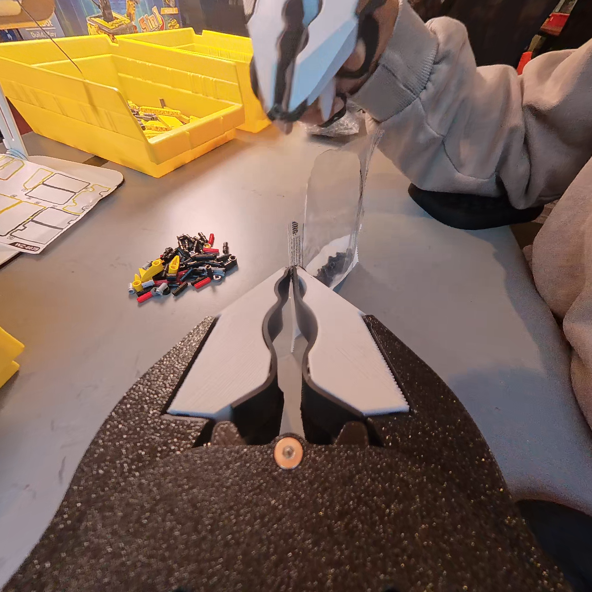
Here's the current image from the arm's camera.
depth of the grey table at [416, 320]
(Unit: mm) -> 231
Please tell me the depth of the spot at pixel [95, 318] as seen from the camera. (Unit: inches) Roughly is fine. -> 8
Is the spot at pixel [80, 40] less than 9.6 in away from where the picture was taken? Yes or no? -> no
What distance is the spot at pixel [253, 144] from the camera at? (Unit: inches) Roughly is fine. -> 18
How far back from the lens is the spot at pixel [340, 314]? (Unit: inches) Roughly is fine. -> 4
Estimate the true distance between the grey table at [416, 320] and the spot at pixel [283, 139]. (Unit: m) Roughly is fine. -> 0.42
